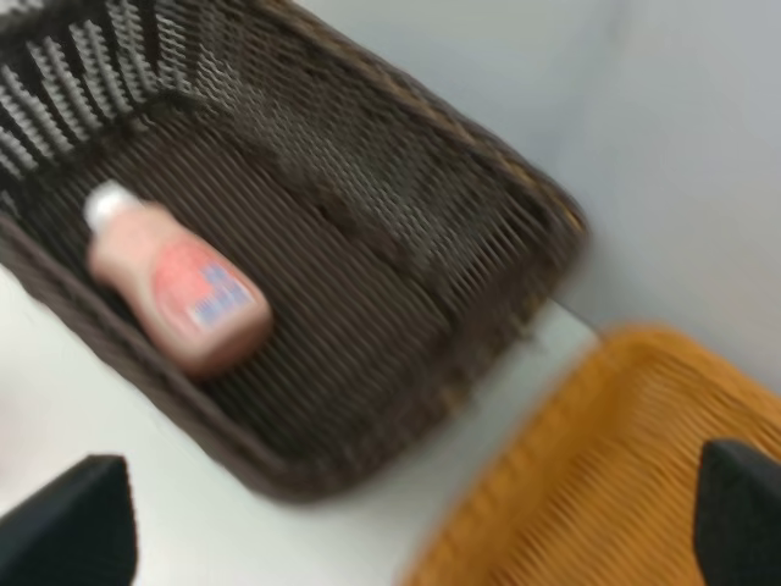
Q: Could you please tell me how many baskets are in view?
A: Two baskets
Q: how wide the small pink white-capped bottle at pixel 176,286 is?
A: Around 5.1 cm
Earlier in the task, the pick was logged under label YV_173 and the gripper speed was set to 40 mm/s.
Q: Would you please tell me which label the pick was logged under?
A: YV_173
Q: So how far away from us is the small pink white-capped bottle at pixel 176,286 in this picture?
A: Around 37.3 cm
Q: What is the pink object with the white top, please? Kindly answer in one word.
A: Bottle
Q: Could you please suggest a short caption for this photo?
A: Bottle in a dark woven basket
